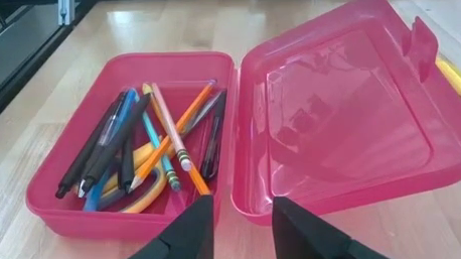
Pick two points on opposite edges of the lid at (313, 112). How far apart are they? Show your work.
Real span ≈ 14.3 cm
Edges: (232, 131), (446, 82)
Span in pixels = sqrt((446 - 232)^2 + (131 - 82)^2) = 220 px
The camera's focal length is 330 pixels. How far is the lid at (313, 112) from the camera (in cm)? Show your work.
Depth = focal length * real span / span in pixels = 330 * 14.3 / 220 = 21.4 cm
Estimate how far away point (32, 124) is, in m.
0.341
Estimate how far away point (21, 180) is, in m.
0.284
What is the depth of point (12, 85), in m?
0.394
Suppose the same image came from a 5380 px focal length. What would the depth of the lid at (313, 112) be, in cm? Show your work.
Depth = focal length * real span / span in pixels = 5380 * 14.3 / 220 = 349.7 cm
